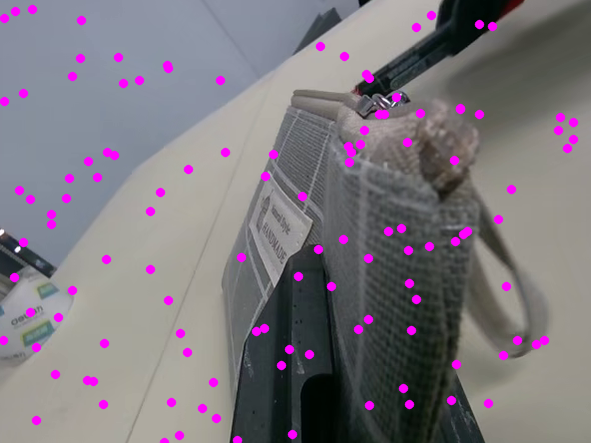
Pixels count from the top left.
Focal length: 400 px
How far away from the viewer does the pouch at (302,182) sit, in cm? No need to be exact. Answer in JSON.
{"result_cm": 13}
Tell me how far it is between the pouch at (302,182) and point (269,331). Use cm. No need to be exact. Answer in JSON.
{"result_cm": 7}
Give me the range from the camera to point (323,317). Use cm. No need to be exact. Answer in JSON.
{"result_cm": 6}
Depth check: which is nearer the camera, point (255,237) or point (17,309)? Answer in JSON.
{"result": "point (255,237)"}
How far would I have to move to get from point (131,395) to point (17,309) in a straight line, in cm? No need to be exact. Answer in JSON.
{"result_cm": 23}
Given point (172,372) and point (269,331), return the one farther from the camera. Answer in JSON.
{"result": "point (172,372)"}
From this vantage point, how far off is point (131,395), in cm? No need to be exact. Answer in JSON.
{"result_cm": 23}
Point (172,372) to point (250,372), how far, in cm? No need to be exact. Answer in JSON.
{"result_cm": 19}
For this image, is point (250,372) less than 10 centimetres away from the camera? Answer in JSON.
{"result": true}
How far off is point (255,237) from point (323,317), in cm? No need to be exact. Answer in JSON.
{"result_cm": 10}
